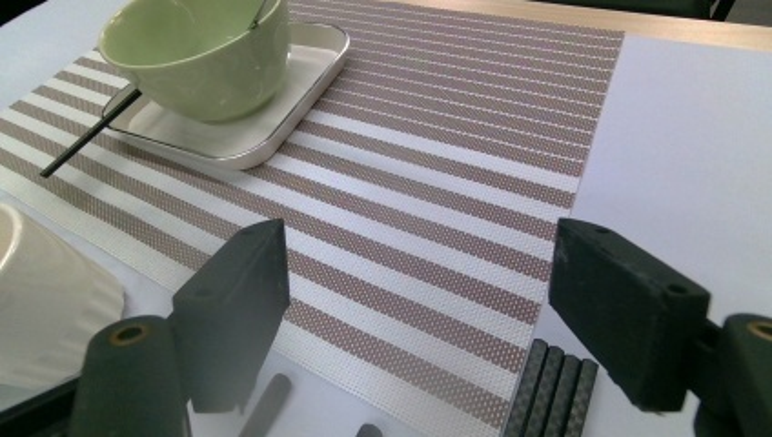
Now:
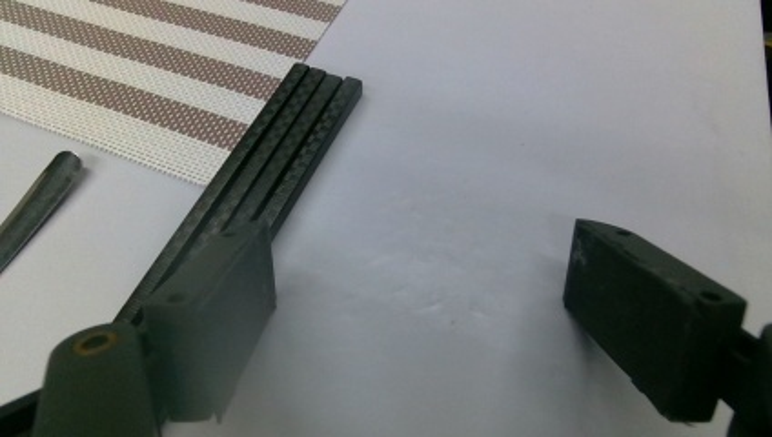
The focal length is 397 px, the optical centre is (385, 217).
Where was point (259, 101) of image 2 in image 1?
[506, 371]
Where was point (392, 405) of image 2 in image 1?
out of view
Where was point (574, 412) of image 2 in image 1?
out of view
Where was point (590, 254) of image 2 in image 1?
on the gripper
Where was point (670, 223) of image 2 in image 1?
out of view
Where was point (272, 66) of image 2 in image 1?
[509, 331]
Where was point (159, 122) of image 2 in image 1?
[428, 389]
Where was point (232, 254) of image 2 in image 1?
on the gripper
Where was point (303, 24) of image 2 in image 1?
[525, 284]
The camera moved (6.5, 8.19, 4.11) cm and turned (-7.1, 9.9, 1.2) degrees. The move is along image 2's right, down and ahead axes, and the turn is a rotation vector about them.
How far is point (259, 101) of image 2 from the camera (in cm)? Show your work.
Match in image 1: (506, 371)
Lens distortion: small
Corrected for the turn = (506, 371) rotated by (7.1, -9.9, -1.2) degrees = (433, 311)
Parallax in y = 311 - 101 = 210 px
Pixels from centre = 311 - 217 = 94 px
Depth = (focal length * move down - pixels from centre * move ahead) / parallax = (397 * 8.19 - 94 * 4.11) / 210 = (3251.43 - 386.34) / 210 = 2865.09 / 210 = 13.6 cm
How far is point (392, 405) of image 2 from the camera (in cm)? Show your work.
Match in image 1: out of view, so can't triangulate
Estimated depth: about 9.0 cm
